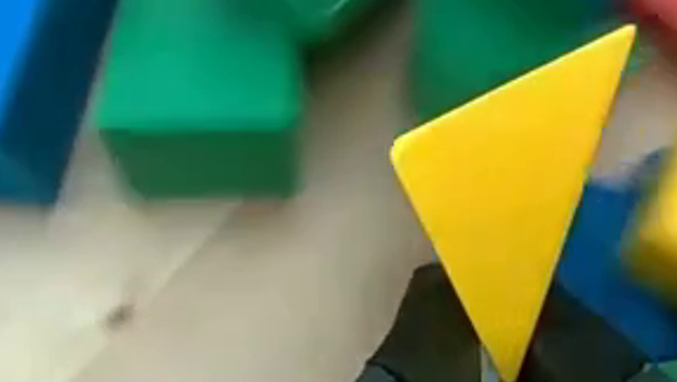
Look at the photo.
Distance of the yellow wedge block located at (517, 199) from the lens in cm? Digits only.
8.6
What's the camera's distance to the spot at (159, 253) in cm? Digits only.
13.4
How far away from the viewer does the spot at (161, 90) sit in cm? Digits only.
12.1
